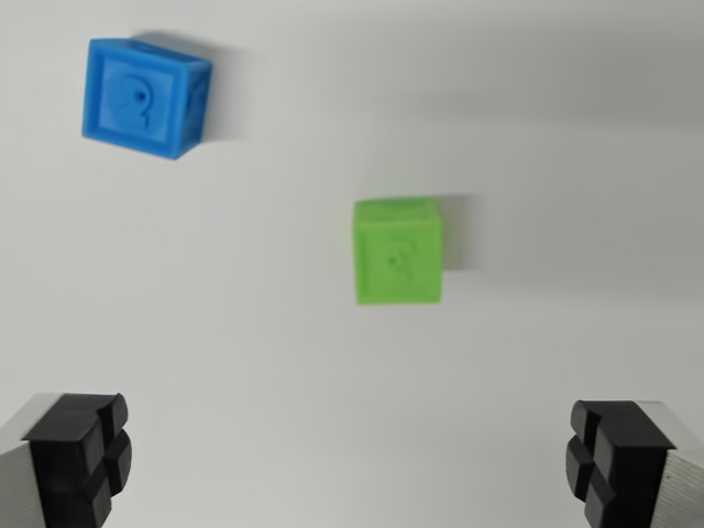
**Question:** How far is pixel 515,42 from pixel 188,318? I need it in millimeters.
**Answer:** 290

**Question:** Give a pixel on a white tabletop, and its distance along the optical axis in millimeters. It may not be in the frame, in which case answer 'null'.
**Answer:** 275,363, 423 millimetres

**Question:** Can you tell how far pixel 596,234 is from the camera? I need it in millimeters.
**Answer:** 381

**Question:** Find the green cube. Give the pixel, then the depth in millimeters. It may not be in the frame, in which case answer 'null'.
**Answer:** 397,251, 336 millimetres

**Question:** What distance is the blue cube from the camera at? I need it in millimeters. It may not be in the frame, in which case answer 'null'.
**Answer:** 309

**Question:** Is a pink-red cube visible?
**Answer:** nope

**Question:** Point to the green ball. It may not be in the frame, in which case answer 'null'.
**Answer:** null

